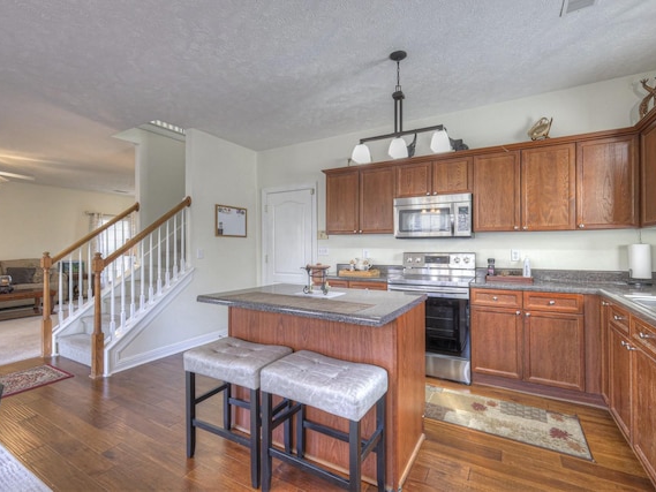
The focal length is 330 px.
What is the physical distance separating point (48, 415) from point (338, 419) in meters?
2.23

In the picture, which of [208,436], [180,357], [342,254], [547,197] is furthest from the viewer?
[342,254]

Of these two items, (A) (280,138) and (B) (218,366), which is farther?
(A) (280,138)

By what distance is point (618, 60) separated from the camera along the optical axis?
270cm

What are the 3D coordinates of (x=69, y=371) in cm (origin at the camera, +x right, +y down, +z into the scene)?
(-260, 127, 327)

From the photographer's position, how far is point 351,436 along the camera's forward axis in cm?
143

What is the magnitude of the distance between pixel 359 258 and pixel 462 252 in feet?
4.14

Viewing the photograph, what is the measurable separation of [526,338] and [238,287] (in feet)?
11.7

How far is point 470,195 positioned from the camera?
3317 millimetres

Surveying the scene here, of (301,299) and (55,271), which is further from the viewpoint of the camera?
(55,271)

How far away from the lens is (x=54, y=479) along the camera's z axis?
1.76 metres

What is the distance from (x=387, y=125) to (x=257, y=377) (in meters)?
3.37

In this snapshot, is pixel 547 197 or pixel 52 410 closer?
pixel 52 410

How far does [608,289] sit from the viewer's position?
8.59ft

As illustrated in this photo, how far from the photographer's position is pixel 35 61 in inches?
99.9

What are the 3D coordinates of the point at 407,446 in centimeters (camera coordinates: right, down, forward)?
(45, 114, 189)

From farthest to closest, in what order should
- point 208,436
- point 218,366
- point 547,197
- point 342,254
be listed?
1. point 342,254
2. point 547,197
3. point 208,436
4. point 218,366

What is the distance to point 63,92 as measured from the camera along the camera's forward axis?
121 inches

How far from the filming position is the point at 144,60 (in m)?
2.57

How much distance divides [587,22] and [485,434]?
2.81m

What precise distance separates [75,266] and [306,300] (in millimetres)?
7995

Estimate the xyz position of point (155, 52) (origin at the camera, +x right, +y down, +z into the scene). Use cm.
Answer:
(-130, -146, 246)

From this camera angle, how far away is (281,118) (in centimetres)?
379
